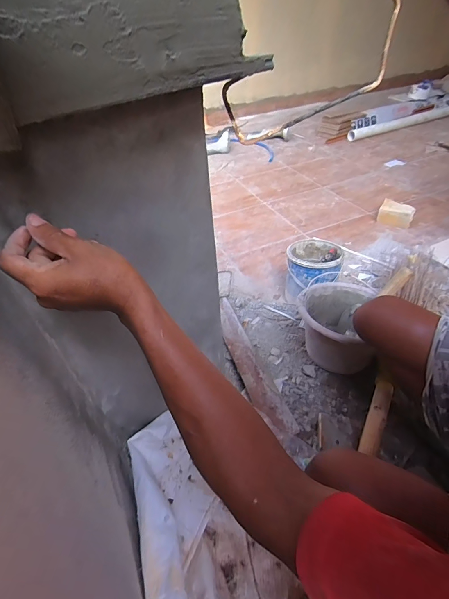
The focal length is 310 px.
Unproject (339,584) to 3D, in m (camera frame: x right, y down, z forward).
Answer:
(0.077, 0.190, 0.209)

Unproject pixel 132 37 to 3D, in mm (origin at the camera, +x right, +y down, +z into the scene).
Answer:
(-79, -226, 270)

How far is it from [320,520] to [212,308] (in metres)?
0.358

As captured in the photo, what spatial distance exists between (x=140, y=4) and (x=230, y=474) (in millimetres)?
399

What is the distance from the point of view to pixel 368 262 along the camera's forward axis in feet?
4.054

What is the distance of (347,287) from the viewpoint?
0.859 metres

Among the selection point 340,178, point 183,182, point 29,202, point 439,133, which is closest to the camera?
point 29,202

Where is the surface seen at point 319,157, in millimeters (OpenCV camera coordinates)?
(620, -930, 2053)

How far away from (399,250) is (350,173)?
0.819m

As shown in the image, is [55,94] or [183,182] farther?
[183,182]

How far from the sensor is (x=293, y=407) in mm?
734

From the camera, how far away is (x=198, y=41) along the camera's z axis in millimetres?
291

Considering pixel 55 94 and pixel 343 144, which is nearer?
pixel 55 94

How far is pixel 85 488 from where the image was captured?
14.95 inches

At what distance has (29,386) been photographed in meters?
0.307

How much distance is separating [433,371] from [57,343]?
573mm

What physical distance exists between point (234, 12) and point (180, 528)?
738 millimetres

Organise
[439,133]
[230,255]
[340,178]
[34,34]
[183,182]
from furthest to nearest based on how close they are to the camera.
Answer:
[439,133]
[340,178]
[230,255]
[183,182]
[34,34]

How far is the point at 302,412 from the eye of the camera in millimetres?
723

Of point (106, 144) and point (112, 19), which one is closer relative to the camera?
point (112, 19)

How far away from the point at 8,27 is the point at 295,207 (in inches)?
59.87

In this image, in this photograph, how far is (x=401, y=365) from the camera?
1.763 feet

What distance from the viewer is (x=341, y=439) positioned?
662 millimetres
